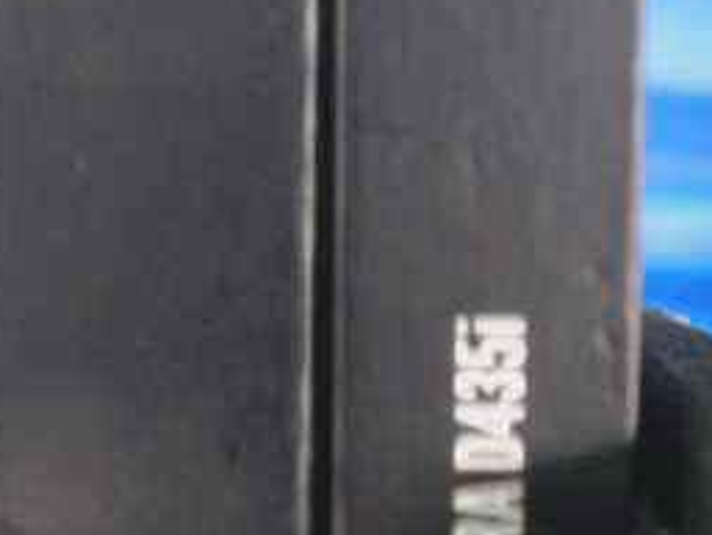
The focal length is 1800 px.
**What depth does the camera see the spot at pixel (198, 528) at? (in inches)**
~4.5 in.

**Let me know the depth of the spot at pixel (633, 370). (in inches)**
~4.5 in.

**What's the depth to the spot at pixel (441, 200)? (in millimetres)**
~111 mm.

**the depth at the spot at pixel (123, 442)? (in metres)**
~0.114 m.

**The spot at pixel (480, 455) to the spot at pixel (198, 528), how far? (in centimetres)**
~1.9 cm.

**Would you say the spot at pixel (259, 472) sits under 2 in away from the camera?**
No.

